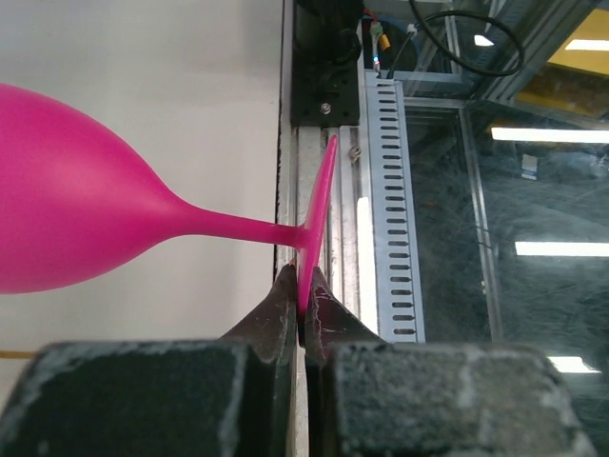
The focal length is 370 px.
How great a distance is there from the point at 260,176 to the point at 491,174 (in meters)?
0.231

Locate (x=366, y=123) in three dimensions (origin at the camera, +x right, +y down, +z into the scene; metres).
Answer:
(0.061, -0.109, 0.382)

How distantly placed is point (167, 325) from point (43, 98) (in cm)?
22.3

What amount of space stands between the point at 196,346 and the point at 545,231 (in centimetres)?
39.7

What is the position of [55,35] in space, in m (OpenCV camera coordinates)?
(-0.276, -0.212, 0.401)

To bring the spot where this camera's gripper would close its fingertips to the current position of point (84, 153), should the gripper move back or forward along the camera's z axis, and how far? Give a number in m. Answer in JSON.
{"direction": "back", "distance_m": 0.030}

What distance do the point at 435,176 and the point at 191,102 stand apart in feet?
0.850

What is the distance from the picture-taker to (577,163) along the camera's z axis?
380 mm

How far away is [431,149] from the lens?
376 mm

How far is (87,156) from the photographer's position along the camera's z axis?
0.120 meters

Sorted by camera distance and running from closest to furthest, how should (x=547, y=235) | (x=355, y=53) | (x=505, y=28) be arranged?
(x=547, y=235), (x=355, y=53), (x=505, y=28)

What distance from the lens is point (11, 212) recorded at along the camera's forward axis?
0.109 meters

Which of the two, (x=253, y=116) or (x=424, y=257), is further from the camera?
(x=253, y=116)

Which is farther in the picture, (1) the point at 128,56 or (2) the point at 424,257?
(1) the point at 128,56

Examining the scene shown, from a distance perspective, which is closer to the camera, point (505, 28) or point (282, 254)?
point (282, 254)

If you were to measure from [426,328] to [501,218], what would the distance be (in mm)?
133

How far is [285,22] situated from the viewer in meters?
0.421

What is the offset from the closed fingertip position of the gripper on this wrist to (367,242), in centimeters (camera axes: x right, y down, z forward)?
(5.7, -0.6, 19.1)

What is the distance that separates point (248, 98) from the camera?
0.387 m

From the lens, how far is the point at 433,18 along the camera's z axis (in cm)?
42.7

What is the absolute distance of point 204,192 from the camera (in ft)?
1.146

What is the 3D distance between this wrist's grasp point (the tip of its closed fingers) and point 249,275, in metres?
0.185

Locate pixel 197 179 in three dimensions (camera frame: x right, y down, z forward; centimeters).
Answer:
(-10.5, -4.7, 35.4)

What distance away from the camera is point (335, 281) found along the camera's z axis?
32.6cm

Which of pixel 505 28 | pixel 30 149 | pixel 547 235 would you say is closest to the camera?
pixel 30 149

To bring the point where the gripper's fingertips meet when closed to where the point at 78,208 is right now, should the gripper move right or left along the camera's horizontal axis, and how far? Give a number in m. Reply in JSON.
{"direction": "left", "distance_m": 0.070}

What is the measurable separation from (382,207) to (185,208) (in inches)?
9.72
